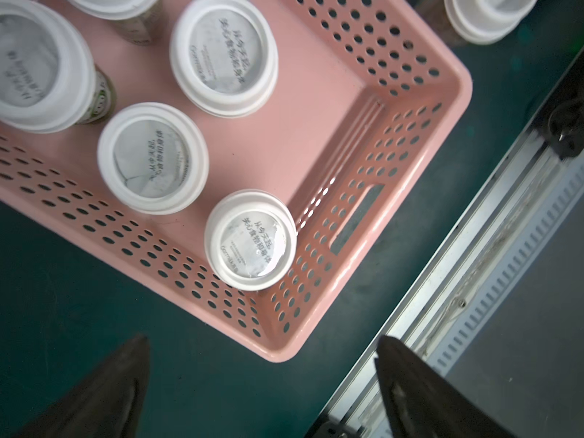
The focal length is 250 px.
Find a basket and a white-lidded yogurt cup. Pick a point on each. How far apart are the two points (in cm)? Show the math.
Basket: pixel (339, 145), depth ≈ 25.3 cm
White-lidded yogurt cup: pixel (222, 41), depth ≈ 15.2 cm
Gap in the image plane ≈ 10.9 cm
Depth gap = 25.3 - 15.2 = 10.1 cm
Total distance = √(gap in the image plane² + depth gap²) = √(10.9² + 10.1²) = 14.9 cm
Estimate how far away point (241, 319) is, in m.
0.199
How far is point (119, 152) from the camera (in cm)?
16.1
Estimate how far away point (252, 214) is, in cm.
17.8
